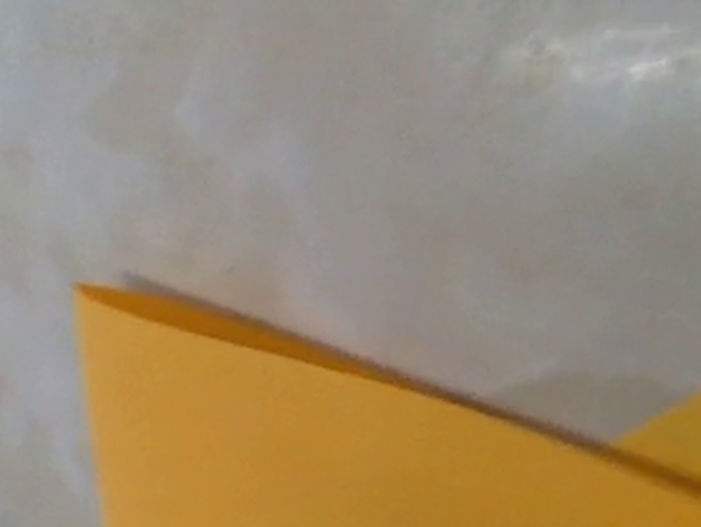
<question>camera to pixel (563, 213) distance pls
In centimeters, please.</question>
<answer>6.8 centimeters</answer>
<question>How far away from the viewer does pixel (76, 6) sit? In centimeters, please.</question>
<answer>10.4 centimeters</answer>
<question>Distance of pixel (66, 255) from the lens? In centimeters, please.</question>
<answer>11.6 centimeters</answer>
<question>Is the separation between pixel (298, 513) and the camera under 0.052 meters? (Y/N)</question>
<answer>N</answer>
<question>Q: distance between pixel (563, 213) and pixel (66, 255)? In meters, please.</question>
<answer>0.068 meters</answer>
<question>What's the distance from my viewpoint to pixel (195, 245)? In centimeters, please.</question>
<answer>9.8 centimeters</answer>
